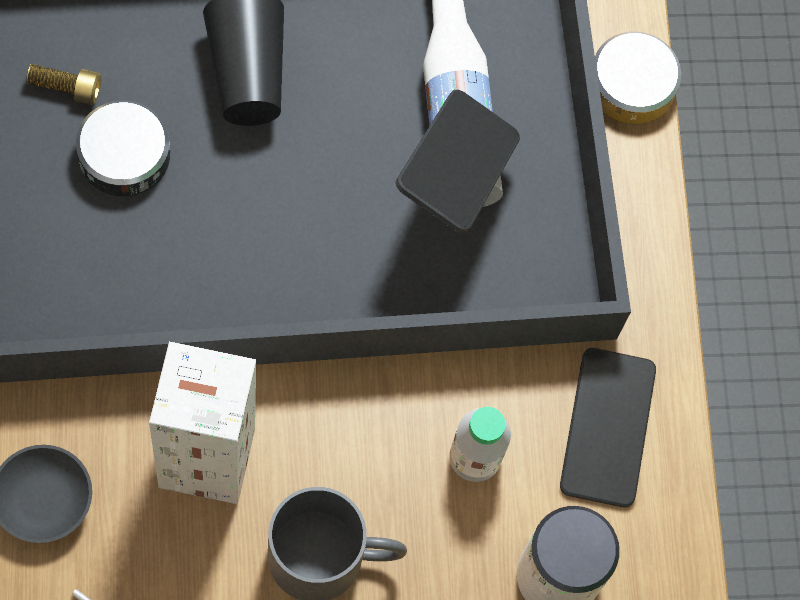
estimated 3D distance, the bowl @ (43, 493) to the can @ (636, 77) = 0.67 meters
estimated 3D distance, the bolt @ (67, 82) to the point at (637, 362) = 0.59 meters
estimated 3D distance, the point at (396, 111) to the point at (190, 214) = 0.22 meters
estimated 3D distance, the point at (686, 49) to the point at (606, 539) = 1.40 meters
estimated 3D distance, the point at (410, 82) to the point at (437, 154) = 0.16 meters
depth reading for the point at (190, 214) = 1.93 meters
range to the can @ (636, 77) = 1.98 meters
